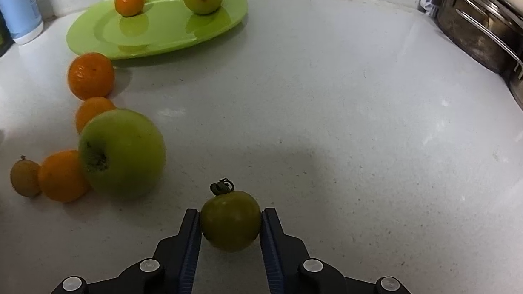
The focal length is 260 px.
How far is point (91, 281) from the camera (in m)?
0.12
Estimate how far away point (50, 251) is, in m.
0.12
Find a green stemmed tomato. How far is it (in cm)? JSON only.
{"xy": [231, 225], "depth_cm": 10.8}
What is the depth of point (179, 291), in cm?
7.0
